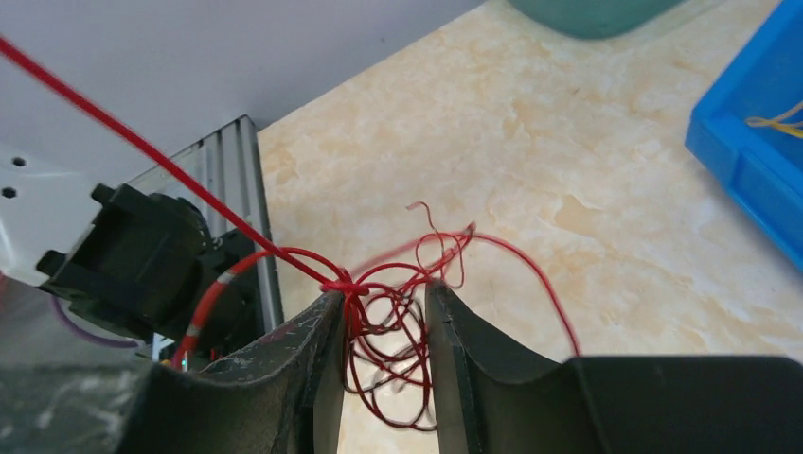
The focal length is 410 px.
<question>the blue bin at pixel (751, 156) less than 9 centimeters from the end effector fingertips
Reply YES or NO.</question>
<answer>NO</answer>
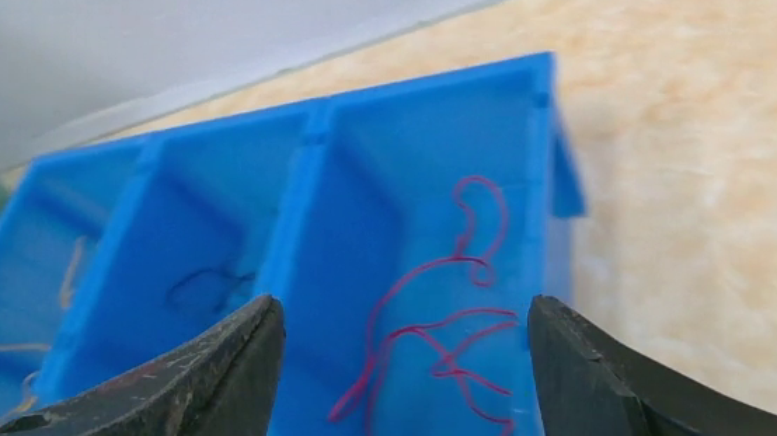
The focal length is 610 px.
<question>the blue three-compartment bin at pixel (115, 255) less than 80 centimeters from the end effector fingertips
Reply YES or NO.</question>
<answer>YES</answer>
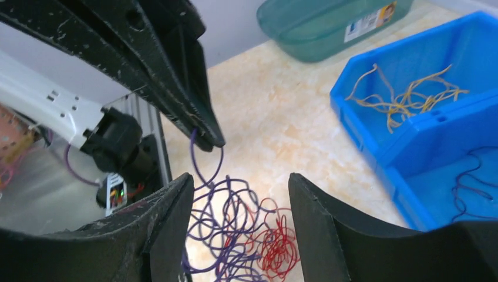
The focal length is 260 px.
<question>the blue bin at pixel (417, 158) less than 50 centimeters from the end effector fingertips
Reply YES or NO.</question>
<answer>YES</answer>
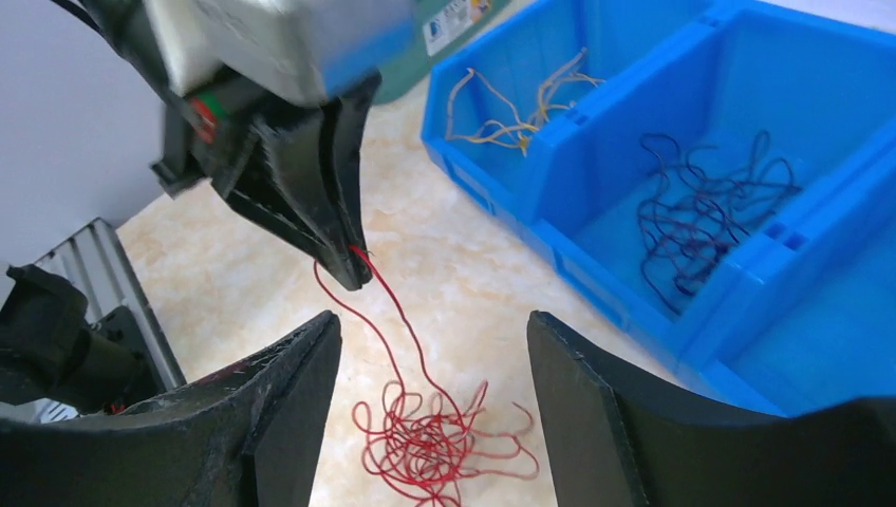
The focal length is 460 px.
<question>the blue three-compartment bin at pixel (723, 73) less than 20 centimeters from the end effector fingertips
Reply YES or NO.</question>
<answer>NO</answer>
